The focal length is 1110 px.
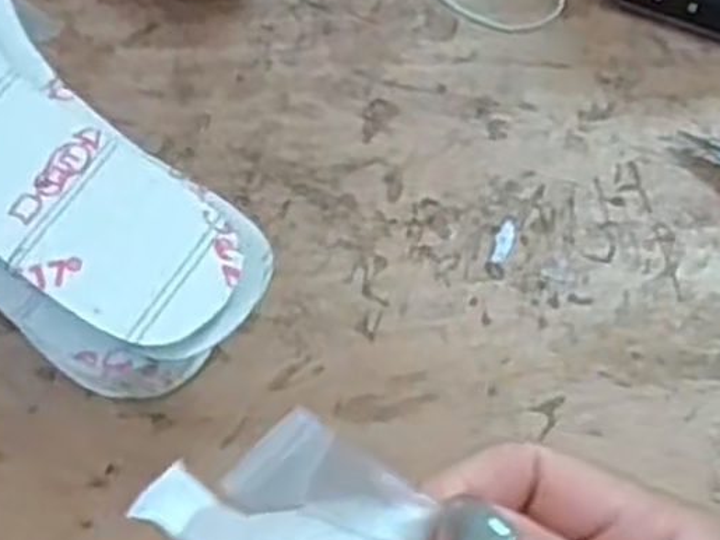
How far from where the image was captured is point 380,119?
17.89 inches

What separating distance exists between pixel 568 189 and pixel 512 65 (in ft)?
0.21

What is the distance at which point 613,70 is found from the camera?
18.53 inches

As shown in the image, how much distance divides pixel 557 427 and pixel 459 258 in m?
0.08

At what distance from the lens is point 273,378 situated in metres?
0.40

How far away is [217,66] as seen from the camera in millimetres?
468

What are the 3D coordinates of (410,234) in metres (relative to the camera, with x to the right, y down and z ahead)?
(0.020, -0.013, 0.428)

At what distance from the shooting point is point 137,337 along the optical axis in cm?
33.2

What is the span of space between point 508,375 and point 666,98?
0.15 metres

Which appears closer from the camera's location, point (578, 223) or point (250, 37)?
point (578, 223)

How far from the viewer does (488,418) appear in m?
0.39

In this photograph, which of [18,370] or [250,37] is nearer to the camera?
[18,370]

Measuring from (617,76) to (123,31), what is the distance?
207 mm

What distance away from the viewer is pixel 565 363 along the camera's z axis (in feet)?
1.32

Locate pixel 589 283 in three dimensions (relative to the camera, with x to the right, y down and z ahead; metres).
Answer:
(0.087, 0.005, 0.418)

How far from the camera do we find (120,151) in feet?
1.17

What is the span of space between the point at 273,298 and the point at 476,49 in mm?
145

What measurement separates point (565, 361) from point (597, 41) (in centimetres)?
15.4

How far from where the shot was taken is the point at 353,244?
0.42 m

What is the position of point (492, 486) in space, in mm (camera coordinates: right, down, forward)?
(29, 47, 237)

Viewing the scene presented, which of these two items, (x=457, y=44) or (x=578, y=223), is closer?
(x=578, y=223)
